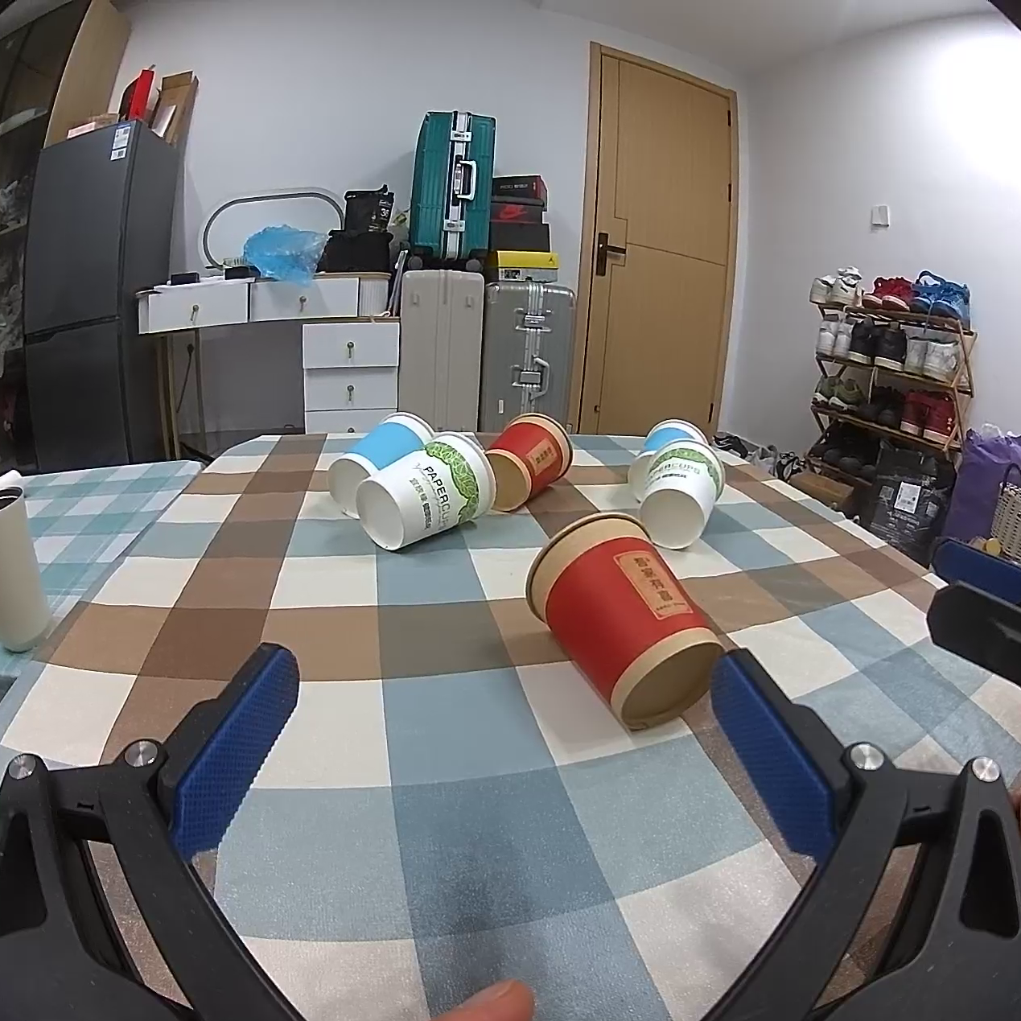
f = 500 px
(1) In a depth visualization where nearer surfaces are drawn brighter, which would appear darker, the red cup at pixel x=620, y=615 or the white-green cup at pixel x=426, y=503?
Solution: the white-green cup
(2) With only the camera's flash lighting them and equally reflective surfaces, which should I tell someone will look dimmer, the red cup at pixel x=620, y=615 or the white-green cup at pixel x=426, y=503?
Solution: the white-green cup
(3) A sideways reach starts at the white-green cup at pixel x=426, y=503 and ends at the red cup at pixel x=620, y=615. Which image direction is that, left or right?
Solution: right
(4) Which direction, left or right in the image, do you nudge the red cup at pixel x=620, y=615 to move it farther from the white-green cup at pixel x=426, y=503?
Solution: right
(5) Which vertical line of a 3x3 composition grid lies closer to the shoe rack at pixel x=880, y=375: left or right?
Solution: right
